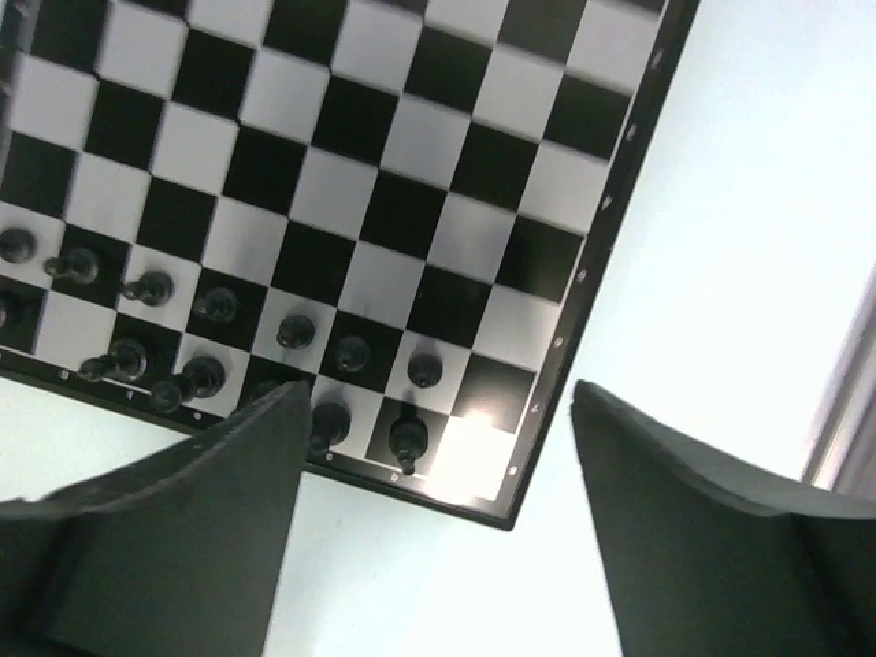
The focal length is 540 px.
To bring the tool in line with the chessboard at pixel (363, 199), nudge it left.
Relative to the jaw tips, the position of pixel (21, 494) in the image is lower.
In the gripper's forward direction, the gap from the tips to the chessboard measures 11 centimetres.
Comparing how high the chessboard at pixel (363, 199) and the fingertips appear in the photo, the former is higher.
